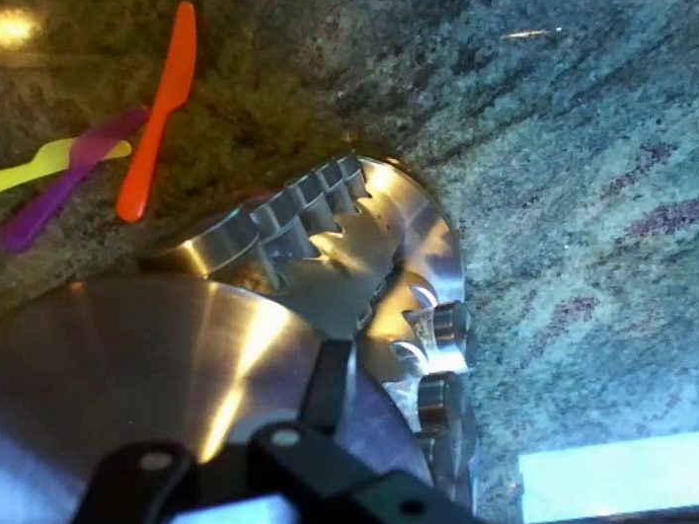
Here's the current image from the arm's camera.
Which is the more faraway one, the spot at pixel (340, 365) or the spot at pixel (629, 384)? spot at pixel (629, 384)
The spot at pixel (84, 452) — depth? (in centimetres) 24.0
Need to know the nearer one: the spot at pixel (270, 102) or the spot at pixel (230, 417). spot at pixel (230, 417)
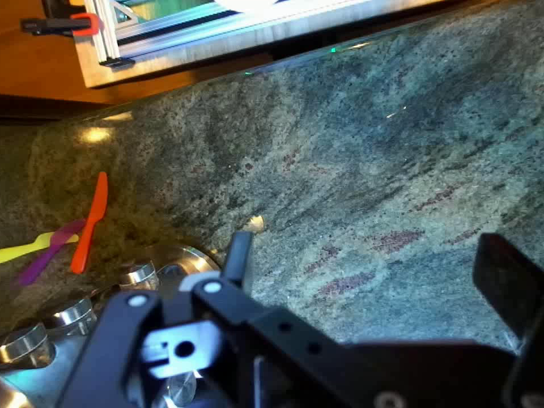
Which is the more faraway one, the spot at pixel (515, 41) or the spot at pixel (123, 213)? spot at pixel (123, 213)
The spot at pixel (298, 369) — depth? (in centimetres) 7.9
Need to know the nearer one: the spot at pixel (362, 187) or the spot at pixel (96, 209). spot at pixel (362, 187)
